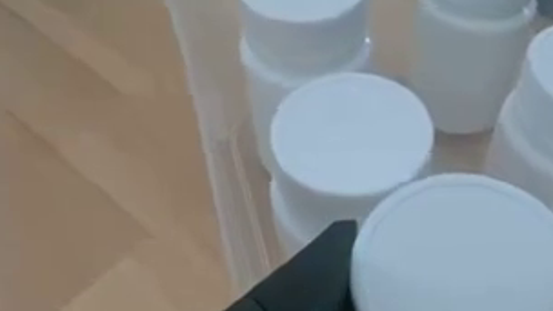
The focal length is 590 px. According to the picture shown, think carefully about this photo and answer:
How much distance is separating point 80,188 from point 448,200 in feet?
0.517

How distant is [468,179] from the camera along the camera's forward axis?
0.092 metres

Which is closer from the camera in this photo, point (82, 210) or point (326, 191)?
point (326, 191)

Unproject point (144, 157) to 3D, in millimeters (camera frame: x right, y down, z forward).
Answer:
(-45, 1, 225)

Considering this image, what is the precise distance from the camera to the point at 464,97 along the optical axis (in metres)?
0.199

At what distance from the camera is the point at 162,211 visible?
20.9 cm

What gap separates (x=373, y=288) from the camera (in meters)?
0.084

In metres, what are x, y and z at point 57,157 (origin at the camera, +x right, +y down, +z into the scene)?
(-0.075, 0.001, 0.227)

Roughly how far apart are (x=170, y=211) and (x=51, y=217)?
0.123 feet

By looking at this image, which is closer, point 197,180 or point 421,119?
point 421,119

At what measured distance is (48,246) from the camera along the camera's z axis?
0.205 meters

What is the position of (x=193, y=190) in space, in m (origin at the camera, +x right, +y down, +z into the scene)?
(-0.027, 0.012, 0.214)

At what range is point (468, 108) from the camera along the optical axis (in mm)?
203

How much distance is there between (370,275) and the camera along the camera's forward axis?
0.085 metres

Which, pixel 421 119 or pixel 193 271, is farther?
pixel 193 271

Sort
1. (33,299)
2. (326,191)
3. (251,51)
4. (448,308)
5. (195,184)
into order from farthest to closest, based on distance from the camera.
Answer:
(195,184) → (33,299) → (251,51) → (326,191) → (448,308)

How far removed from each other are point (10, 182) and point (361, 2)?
13.9 cm

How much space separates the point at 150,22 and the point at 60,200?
95 mm

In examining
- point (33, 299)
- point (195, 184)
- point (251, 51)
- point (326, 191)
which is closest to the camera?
point (326, 191)

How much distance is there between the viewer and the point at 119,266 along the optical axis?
0.198m

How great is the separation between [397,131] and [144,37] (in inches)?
6.52

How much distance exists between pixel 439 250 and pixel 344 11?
84 mm

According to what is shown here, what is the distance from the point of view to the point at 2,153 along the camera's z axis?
230 millimetres
